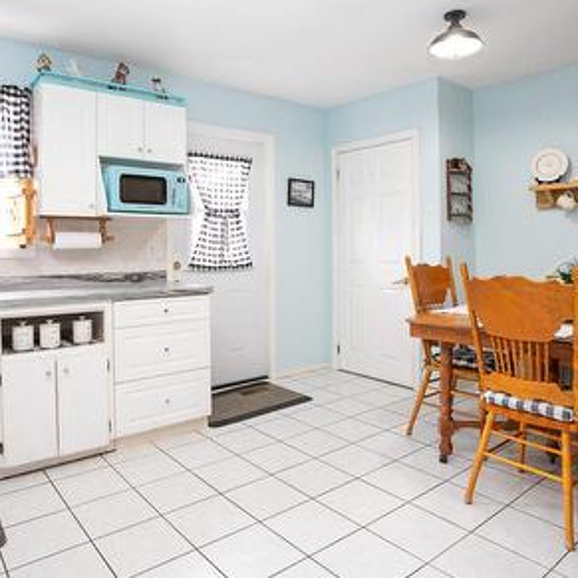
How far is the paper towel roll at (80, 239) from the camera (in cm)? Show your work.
Endpoints: (53, 241), (102, 241)
Actual size ≈ 31.2 cm
Apparent size = 102 − 53 = 49 px
Focal length ≈ 490 px
Distance = focal length × actual size / apparent size = 490 × 31.2 / 49 = 312.0 cm
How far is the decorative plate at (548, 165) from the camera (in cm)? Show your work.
Endpoints: (530, 165), (570, 164)
Actual size ≈ 29.7 cm
Apparent size = √((570 − 530)² + (165 − 164)²) = 40 px
Distance = focal length × actual size / apparent size = 490 × 29.7 / 40 = 363.8 cm
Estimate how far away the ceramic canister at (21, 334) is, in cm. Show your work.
Endpoints: (21, 321), (21, 351)
Actual size ≈ 15.5 cm
Apparent size = 351 − 321 = 30 px
Distance = focal length × actual size / apparent size = 490 × 15.5 / 30 = 253.2 cm
